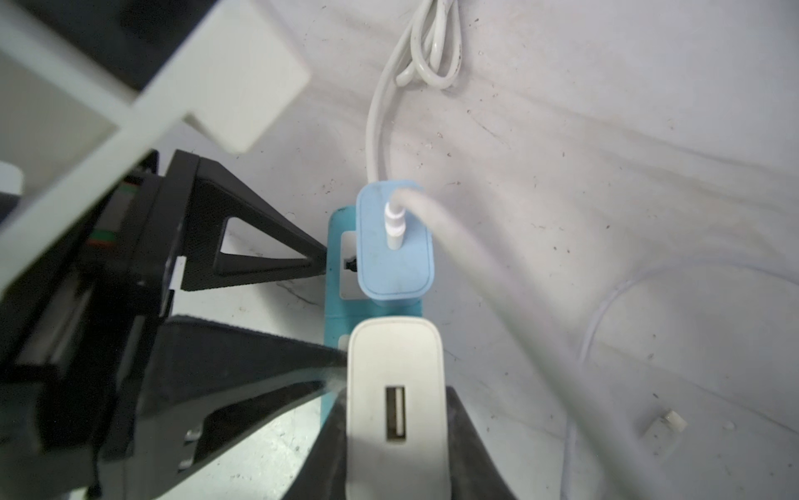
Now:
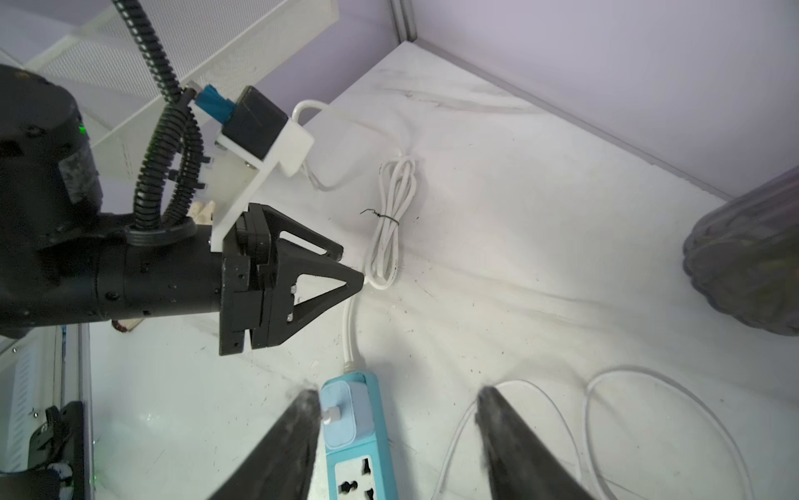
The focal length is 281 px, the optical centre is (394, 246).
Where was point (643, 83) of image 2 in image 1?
out of view
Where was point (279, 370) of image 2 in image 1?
hidden
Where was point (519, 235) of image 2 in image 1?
[645, 61]
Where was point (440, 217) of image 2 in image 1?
[515, 22]
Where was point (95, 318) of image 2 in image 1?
moved
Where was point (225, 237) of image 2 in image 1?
out of view
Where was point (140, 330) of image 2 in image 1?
out of view
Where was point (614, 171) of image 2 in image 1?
out of view
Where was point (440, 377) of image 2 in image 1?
[502, 254]
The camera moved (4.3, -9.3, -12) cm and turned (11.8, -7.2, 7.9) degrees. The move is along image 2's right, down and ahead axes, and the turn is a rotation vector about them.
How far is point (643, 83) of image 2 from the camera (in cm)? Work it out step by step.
Same point in image 1: out of view, so can't triangulate
Estimated depth ≈ 28.9 cm
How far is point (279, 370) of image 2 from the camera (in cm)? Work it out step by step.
Same point in image 1: hidden, so can't triangulate
Estimated depth ≈ 32.5 cm
